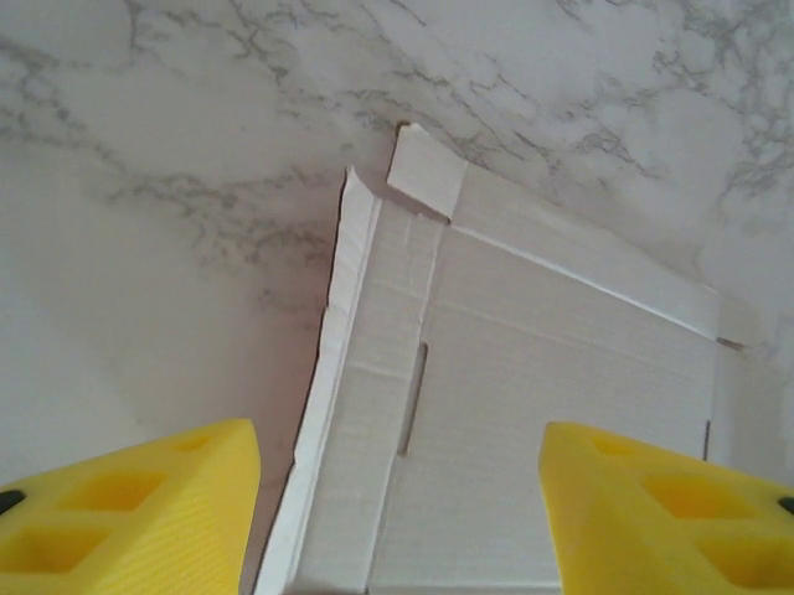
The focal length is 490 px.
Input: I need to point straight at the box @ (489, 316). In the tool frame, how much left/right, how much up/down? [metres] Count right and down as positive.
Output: (0.034, 0.029)
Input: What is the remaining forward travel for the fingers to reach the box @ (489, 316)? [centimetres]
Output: 9.5
